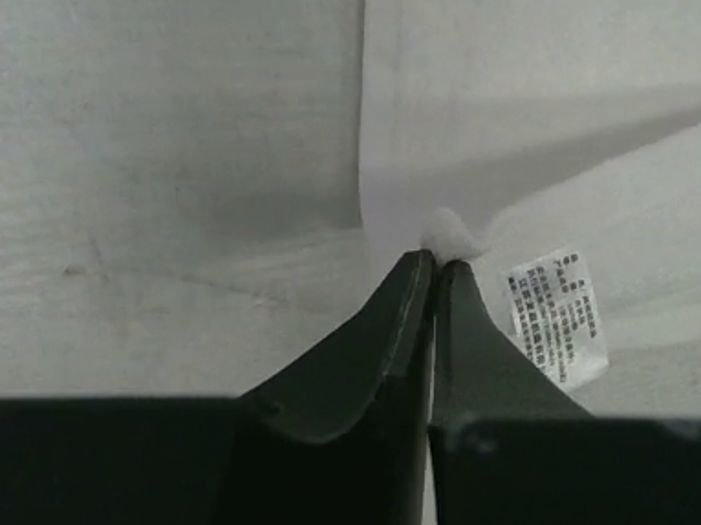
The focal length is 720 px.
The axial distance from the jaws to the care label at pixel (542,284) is 4 centimetres.
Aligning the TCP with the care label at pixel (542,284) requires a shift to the right.
